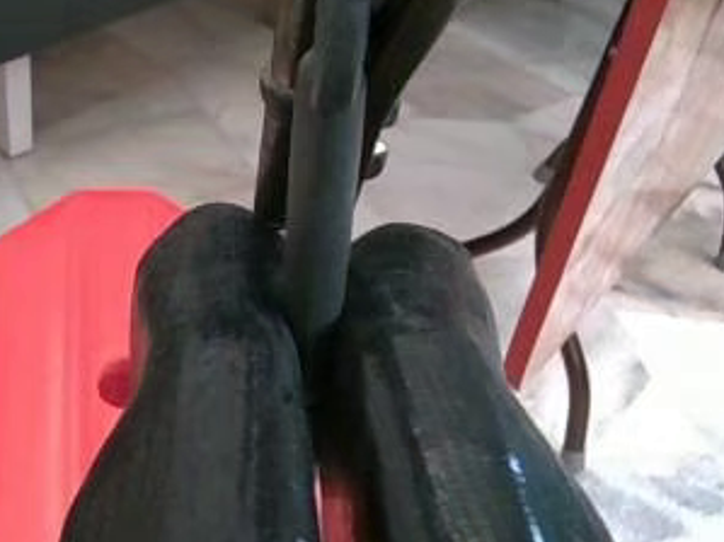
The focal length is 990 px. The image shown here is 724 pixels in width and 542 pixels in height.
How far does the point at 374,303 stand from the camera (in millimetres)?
83

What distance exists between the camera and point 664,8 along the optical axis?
62.5 cm

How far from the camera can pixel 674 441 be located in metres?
1.169

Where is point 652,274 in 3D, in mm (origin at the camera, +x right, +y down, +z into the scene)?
(382, 4, 1380)

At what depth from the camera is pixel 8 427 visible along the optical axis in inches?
18.52

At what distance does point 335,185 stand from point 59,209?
54.4 cm

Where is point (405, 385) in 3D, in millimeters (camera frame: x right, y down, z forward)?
(3, 8, 72)

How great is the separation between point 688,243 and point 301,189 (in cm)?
143.9

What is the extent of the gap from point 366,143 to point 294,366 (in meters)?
0.024

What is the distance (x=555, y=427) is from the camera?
114.5 cm

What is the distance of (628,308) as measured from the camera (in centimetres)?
132.0

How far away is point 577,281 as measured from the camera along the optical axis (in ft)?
2.640

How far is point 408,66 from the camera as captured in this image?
86 millimetres

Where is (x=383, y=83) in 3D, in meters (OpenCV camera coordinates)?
(0.002, -0.016, 0.087)

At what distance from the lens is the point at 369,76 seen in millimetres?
85

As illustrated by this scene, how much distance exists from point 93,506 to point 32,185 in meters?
1.262

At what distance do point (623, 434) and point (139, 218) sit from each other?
2.418 feet
